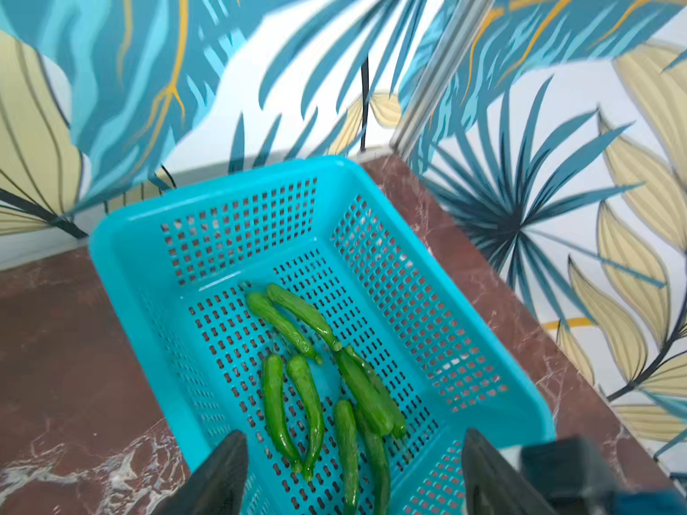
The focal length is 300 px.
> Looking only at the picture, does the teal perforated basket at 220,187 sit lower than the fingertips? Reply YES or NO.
NO
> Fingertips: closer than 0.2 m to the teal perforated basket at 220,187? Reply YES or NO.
NO
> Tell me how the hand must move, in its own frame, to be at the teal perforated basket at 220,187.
left: 0.120 m; up: 0.026 m; forward: 0.216 m
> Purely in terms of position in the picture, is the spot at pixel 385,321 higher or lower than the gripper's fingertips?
higher
